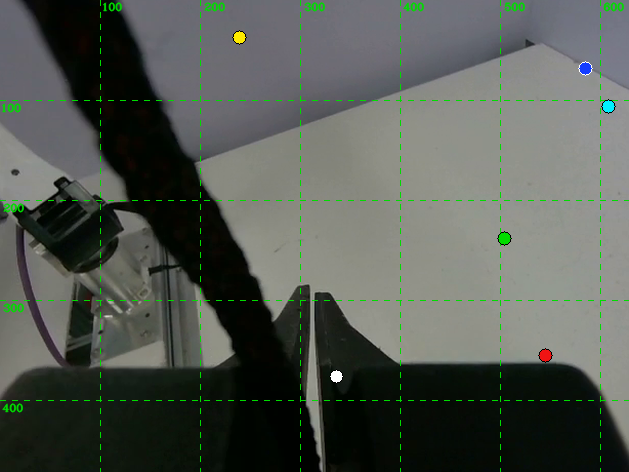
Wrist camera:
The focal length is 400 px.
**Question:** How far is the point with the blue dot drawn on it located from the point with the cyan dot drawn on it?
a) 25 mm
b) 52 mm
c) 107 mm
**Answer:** c

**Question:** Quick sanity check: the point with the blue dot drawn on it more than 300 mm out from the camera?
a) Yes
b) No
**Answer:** a

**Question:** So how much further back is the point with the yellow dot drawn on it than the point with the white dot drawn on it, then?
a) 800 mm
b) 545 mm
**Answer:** b

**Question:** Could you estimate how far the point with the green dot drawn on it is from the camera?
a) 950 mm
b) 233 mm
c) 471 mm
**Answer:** c

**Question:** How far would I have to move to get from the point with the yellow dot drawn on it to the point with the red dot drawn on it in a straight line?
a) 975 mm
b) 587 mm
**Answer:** b

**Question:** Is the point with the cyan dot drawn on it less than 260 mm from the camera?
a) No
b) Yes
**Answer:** a

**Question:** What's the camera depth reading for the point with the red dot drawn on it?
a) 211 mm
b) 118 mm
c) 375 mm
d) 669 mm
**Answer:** c

